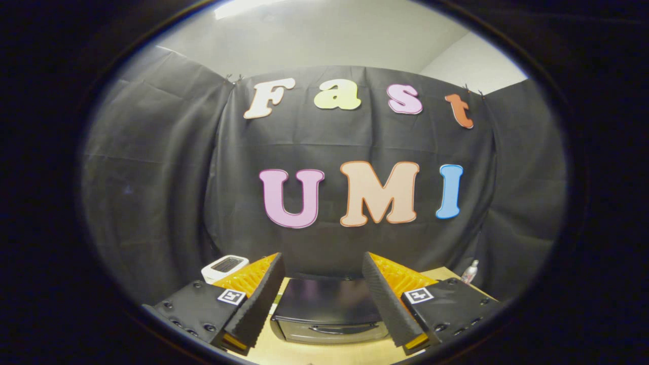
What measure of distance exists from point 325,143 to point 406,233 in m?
0.579

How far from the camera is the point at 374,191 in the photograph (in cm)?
66.2

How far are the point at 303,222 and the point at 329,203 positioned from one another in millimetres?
148

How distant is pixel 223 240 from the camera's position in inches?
29.04

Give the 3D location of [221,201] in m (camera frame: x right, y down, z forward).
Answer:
(-0.539, 0.072, 0.720)

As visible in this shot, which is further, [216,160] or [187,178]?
[216,160]

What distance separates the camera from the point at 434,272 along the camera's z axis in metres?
0.631

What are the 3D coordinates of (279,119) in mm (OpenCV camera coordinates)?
(-222, -372, 686)

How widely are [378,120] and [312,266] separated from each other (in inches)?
32.36

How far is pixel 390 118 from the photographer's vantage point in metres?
0.645

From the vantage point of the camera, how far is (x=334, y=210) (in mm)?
681

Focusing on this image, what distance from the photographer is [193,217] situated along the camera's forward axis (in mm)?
631

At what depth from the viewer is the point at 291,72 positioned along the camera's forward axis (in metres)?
0.675

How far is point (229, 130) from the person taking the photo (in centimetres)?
70.3

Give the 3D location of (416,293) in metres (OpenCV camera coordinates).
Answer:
(0.047, 0.063, 0.061)

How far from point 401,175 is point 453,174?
0.964 feet

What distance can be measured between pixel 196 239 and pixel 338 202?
776 mm

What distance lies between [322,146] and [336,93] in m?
0.318

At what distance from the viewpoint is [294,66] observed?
0.682m
